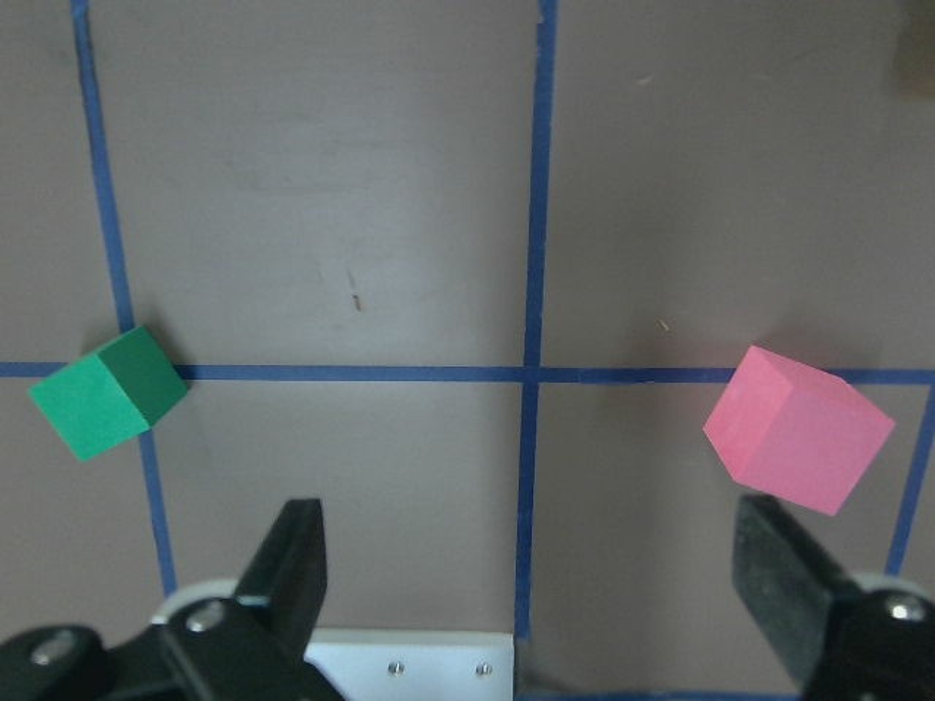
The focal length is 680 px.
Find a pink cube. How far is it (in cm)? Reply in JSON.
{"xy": [794, 431], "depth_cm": 34.7}
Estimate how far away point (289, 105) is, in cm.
36.0
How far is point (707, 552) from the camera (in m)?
0.445
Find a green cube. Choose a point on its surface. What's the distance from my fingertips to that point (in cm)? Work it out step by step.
Where the fingertips would meet: at (528, 514), depth ≈ 15.9 cm
Green cube: at (111, 395), depth ≈ 35.9 cm
Ahead = object depth - fingertip depth = 35.9 - 15.9 = 20.0 cm
Right of the fingertips ≈ -20.5 cm
Down from the fingertips ≈ -1.4 cm
Distance = √(ahead² + right² + down²) = √(20.0² + (-20.5)² + (-1.4)²) = 28.7 cm
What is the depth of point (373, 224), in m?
0.379
